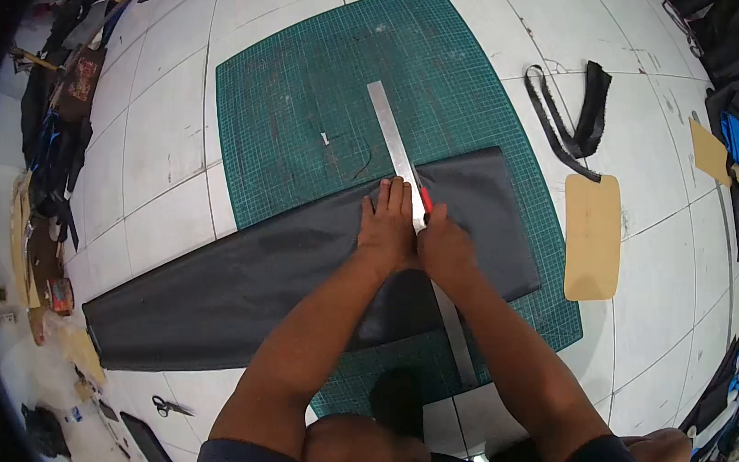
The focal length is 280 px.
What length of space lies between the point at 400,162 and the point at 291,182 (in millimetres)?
208

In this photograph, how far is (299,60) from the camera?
0.519 meters

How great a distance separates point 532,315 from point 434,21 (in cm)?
64.5

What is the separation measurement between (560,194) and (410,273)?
0.329 metres

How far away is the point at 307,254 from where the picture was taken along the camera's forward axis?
498mm

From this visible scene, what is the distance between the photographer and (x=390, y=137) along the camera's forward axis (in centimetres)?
48.5

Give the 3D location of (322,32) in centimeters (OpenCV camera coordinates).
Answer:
(-12.1, -44.3, 51.2)

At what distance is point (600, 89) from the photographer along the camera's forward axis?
0.402 meters

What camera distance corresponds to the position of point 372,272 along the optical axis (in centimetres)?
33.5

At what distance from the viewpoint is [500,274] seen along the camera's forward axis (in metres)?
0.442

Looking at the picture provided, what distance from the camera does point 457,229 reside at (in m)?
0.381

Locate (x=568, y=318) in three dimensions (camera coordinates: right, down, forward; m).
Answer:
(0.389, 0.179, 0.434)

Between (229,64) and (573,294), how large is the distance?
93.6cm

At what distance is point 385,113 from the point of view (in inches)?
19.16

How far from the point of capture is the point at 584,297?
1.409 ft

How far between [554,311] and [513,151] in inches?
12.67

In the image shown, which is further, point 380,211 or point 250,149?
point 250,149

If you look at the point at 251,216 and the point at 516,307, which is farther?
the point at 251,216

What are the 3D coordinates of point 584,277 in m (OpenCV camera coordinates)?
(0.423, 0.098, 0.432)

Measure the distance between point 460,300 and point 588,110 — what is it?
495 millimetres
